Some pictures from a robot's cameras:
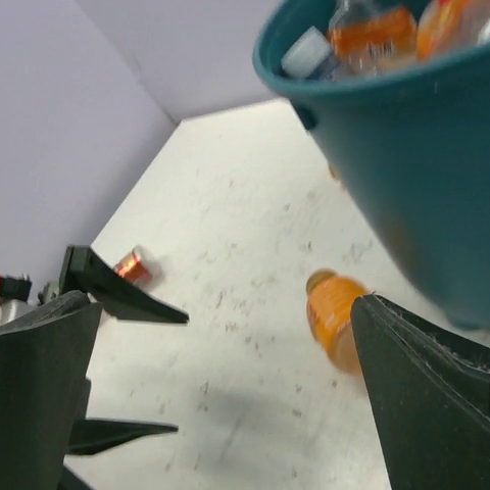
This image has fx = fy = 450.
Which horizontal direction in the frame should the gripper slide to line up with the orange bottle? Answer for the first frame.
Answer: Right
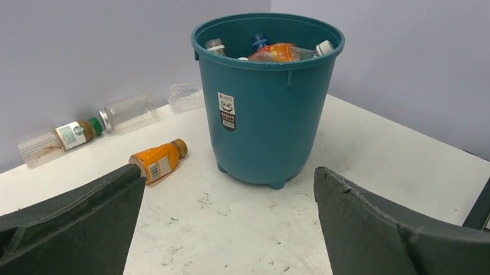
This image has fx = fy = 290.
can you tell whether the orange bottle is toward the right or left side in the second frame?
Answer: Left
